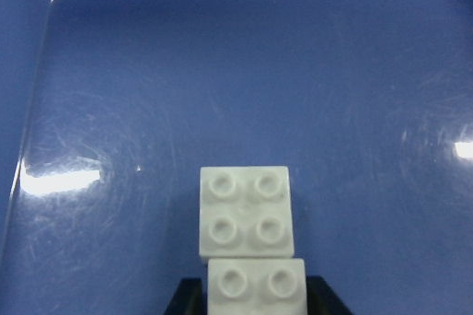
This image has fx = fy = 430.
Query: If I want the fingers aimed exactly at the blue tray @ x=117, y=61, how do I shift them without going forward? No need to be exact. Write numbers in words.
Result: fifty-eight millimetres to the left and ninety-three millimetres up
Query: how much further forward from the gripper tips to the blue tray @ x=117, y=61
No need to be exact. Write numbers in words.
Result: forty-eight millimetres
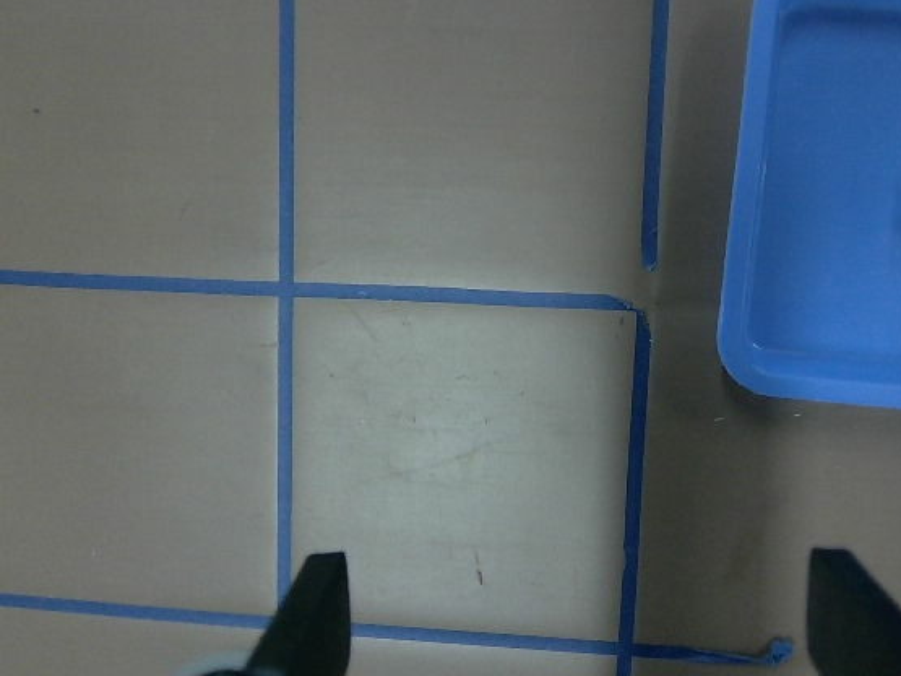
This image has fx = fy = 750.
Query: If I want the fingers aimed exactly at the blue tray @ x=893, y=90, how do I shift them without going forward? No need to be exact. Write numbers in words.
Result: two hundred sixteen millimetres to the right and one hundred forty-six millimetres up
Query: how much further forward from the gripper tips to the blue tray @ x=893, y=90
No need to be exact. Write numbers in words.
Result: three hundred thirty millimetres
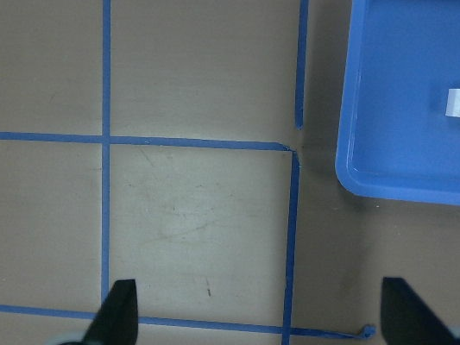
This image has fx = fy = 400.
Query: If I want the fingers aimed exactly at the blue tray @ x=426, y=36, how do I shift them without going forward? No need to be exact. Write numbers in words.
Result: two hundred sixteen millimetres to the right and one hundred forty-three millimetres up
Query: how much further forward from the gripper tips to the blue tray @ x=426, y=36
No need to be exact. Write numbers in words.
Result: three hundred twenty-nine millimetres
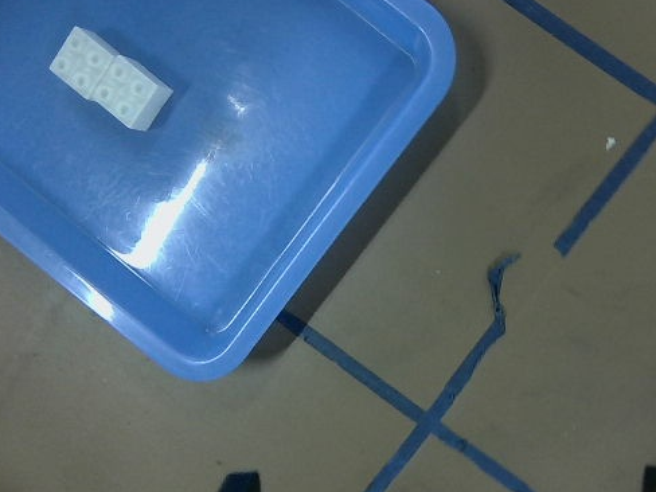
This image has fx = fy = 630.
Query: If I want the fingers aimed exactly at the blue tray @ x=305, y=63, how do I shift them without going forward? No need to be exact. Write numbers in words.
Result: seventy-one millimetres to the left and one hundred fifty-one millimetres up
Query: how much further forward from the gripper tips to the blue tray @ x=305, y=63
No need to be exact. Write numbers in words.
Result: two hundred thirty-nine millimetres
